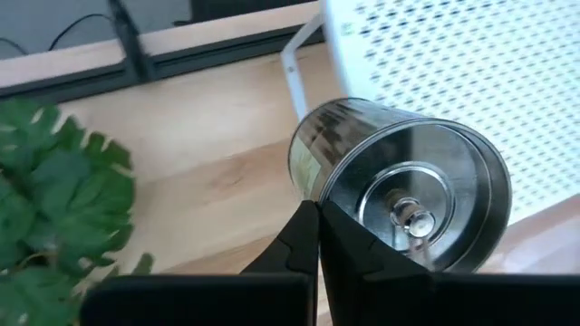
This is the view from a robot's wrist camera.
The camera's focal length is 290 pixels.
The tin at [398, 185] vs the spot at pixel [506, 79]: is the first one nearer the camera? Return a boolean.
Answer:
True
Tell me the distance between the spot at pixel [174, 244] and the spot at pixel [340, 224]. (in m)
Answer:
Around 0.281 m
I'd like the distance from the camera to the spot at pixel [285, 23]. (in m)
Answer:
Around 0.327 m
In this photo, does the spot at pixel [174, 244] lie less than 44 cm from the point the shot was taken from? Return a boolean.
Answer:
True
